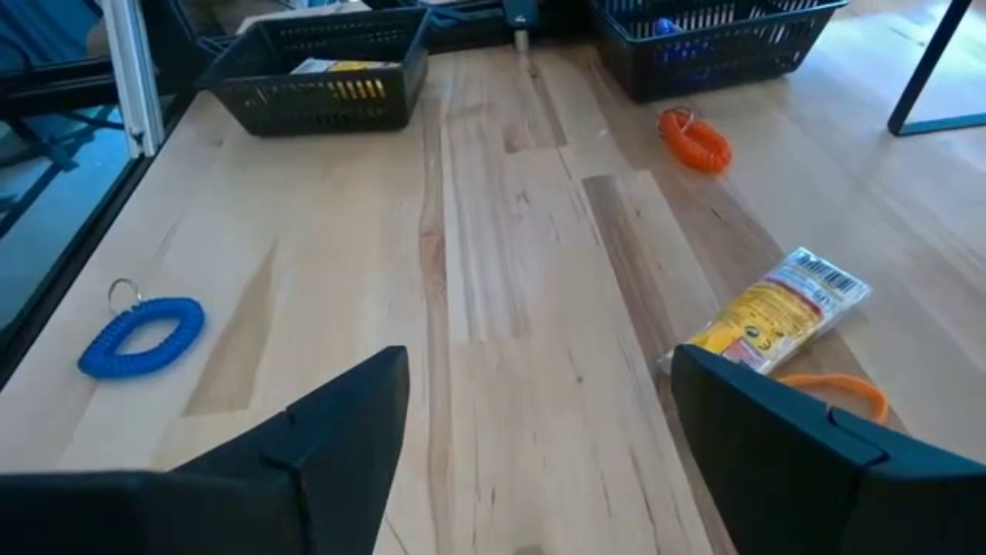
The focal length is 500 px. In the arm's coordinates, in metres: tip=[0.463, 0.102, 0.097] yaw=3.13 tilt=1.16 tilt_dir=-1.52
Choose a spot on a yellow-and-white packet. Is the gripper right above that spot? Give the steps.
Yellow-and-white packet: pixel (778, 310)
Going straight down, the gripper lands at: (576, 529)
Gap right in the picture ≈ 0.093 m
Gap up in the picture ≈ 0.074 m
Picture right, in the arm's axes = (cos(yaw), sin(yaw)) = (cos(3.13), sin(3.13)) = (-1.000, 0.012)
Picture up, in the arm's axes = (-sin(yaw), cos(yaw)) = (-0.012, -1.000)
Move = gap right × picture right + gap up × picture up = 0.093 × (-1.000, 0.012) + 0.074 × (-0.012, -1.000) = (-0.094, -0.073) m
New position = tip + move = (0.463, 0.102) + (-0.094, -0.073) = (0.369, 0.029) m
Distance to move = √((-0.094)² + (-0.073)²) = 0.119 m
Lined up (within 0.02 m)? 0.119 ≥ 0.02, so no
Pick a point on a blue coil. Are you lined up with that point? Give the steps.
Blue coil: pixel (144, 338)
Going straight down, the gripper lands at: (576, 529)
Gap right in the picture ≈ -0.216 m
Gap up in the picture ≈ 0.100 m
Picture right, in the arm's axes = (cos(yaw), sin(yaw)) = (cos(3.13), sin(3.13)) = (-1.000, 0.012)
Picture up, in the arm's axes = (-sin(yaw), cos(yaw)) = (-0.012, -1.000)
Move = gap right × picture right + gap up × picture up = -0.216 × (-1.000, 0.012) + 0.100 × (-0.012, -1.000) = (0.215, -0.103) m
New position = tip + move = (0.463, 0.102) + (0.215, -0.103) = (0.678, -0.001) m
Distance to move = √(0.215² + (-0.103)²) = 0.238 m
Lined up (within 0.02 m)? 0.238 ≥ 0.02, so no
